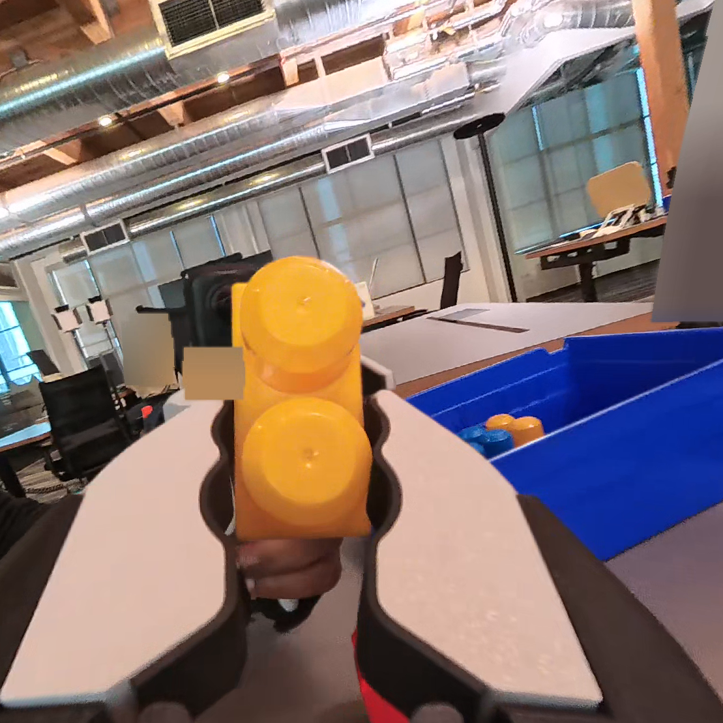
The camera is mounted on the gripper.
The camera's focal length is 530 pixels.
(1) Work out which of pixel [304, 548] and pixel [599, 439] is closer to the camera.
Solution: Pixel [304, 548]
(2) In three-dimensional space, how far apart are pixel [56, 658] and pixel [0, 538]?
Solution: 410 mm
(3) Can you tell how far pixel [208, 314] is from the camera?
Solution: 288 mm
